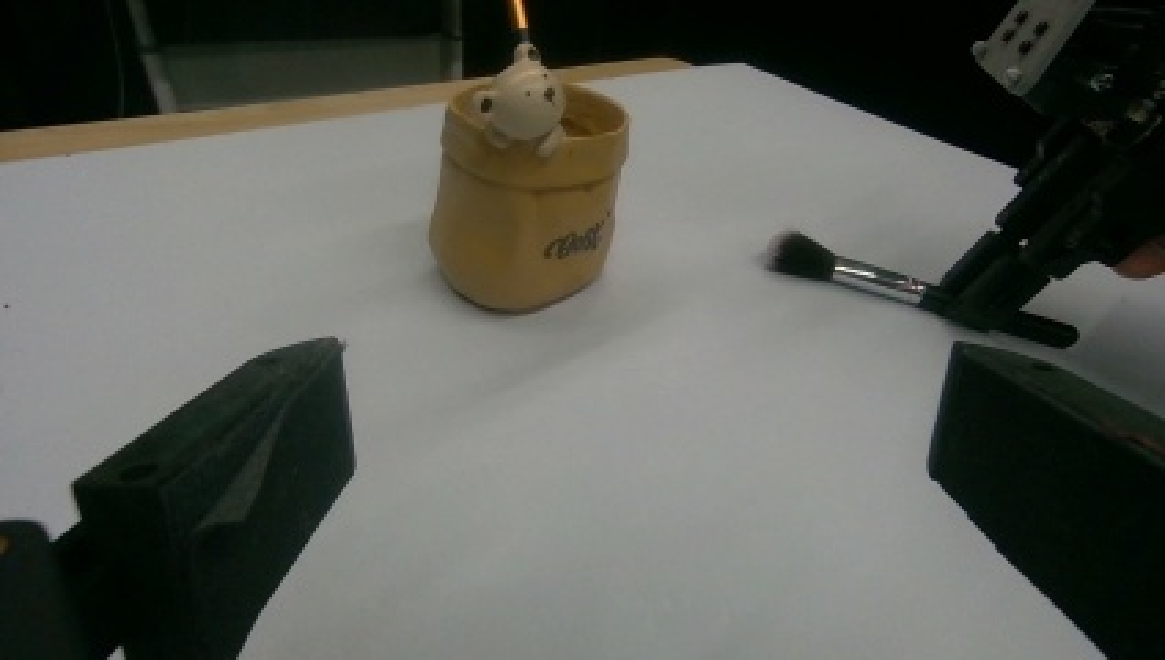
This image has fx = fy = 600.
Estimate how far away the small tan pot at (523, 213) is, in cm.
25.0
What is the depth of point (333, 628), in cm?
15.1
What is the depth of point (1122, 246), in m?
0.234
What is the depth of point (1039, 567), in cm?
7.1
